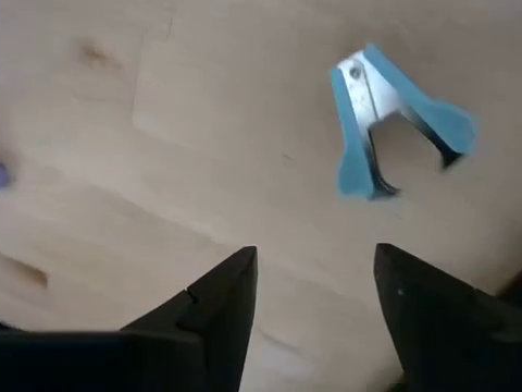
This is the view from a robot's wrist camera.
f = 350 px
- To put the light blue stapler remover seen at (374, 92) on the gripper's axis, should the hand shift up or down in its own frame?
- Up.
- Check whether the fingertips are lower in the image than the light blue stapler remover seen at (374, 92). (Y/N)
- Y.
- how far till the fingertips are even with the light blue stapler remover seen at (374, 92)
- 3.4 centimetres.
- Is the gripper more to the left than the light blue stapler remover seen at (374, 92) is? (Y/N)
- Y
